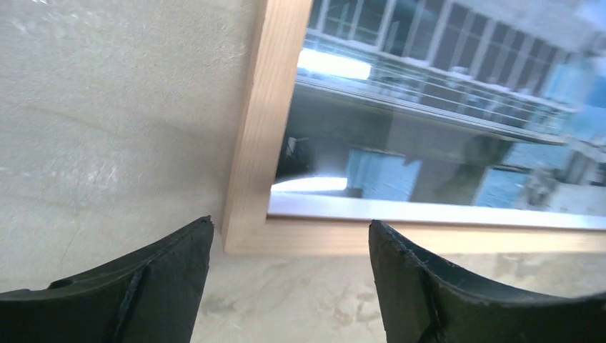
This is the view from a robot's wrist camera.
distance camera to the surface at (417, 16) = 16.7 cm
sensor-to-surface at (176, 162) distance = 16.0 cm
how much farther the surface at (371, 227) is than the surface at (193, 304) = 2.2 cm
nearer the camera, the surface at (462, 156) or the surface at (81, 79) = the surface at (81, 79)
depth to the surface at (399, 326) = 10.1 cm
